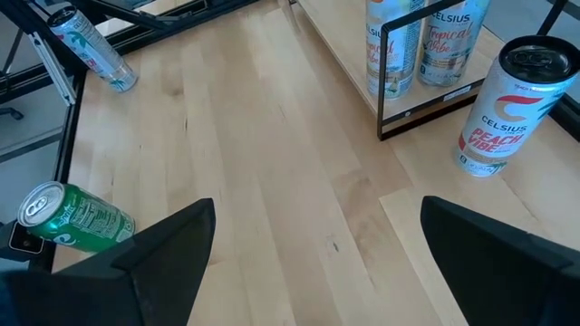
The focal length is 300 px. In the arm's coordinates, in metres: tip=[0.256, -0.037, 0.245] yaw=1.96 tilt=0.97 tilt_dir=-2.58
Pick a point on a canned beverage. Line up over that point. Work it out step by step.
Canned beverage: at (65, 215)
Spot straight below the gripper: (356, 308)
Gap right in the picture ≈ -0.300 m
Gap up in the picture ≈ 0.084 m
Picture right, in the arm's axes = (cos(yaw), sin(yaw)) = (cos(1.96), sin(1.96)) = (-0.379, 0.925)
Picture up, in the arm's axes = (-sin(yaw), cos(yaw)) = (-0.925, -0.379)
Move = gap right · picture right + gap up · picture up = -0.300 · (-0.379, 0.925) + 0.084 · (-0.925, -0.379) = (0.036, -0.309) m
New position = tip + move = (0.256, -0.037) + (0.036, -0.309) = (0.292, -0.346) m
Length of the move = √(0.036² + (-0.309)²) = 0.311 m
Lined up already (within 0.02 m)? 0.311 ≥ 0.02, so no
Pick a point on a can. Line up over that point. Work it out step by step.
Can: at (535, 69)
Spot straight below the gripper: (356, 308)
Gap right in the picture ≈ 0.164 m
Gap up in the picture ≈ 0.145 m
Picture right, in the arm's axes = (cos(yaw), sin(yaw)) = (cos(1.96), sin(1.96)) = (-0.379, 0.925)
Picture up, in the arm's axes = (-sin(yaw), cos(yaw)) = (-0.925, -0.379)
Move = gap right · picture right + gap up · picture up = 0.164 · (-0.379, 0.925) + 0.145 · (-0.925, -0.379) = (-0.196, 0.097) m
New position = tip + move = (0.256, -0.037) + (-0.196, 0.097) = (0.060, 0.060) m
Length of the move = √((-0.196)² + 0.097²) = 0.219 m
Lined up already (within 0.02 m)? 0.219 ≥ 0.02, so no
